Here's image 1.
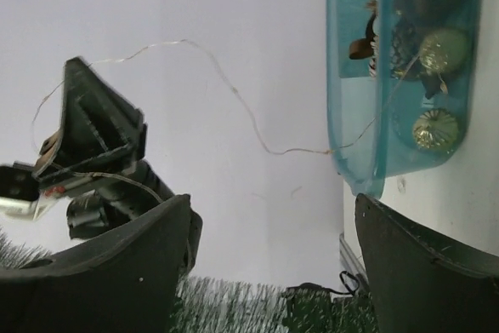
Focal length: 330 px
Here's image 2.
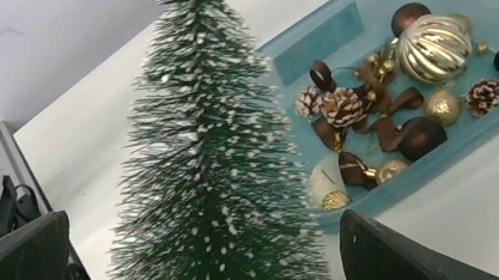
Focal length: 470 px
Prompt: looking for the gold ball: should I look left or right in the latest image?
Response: right

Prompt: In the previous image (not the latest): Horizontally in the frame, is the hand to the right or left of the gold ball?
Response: left

